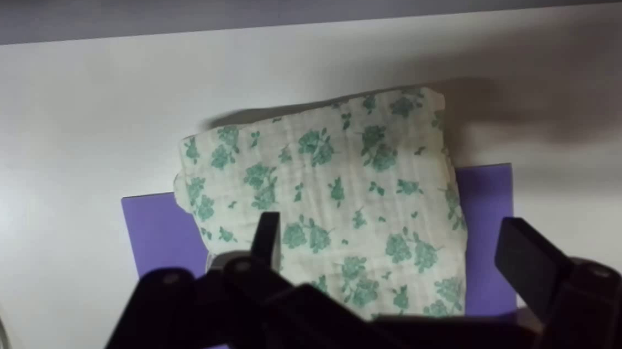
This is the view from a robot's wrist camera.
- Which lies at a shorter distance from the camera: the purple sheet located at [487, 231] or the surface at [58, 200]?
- That's the purple sheet located at [487, 231].
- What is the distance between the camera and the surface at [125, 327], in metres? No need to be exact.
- The depth is 0.09 m.
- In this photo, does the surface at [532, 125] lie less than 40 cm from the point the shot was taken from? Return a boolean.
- True
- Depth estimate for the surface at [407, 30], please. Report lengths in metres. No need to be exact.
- I'd say 0.23 m.
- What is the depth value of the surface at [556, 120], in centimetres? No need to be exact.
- Looks like 23 cm.
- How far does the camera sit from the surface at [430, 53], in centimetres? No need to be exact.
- 24 cm, roughly.
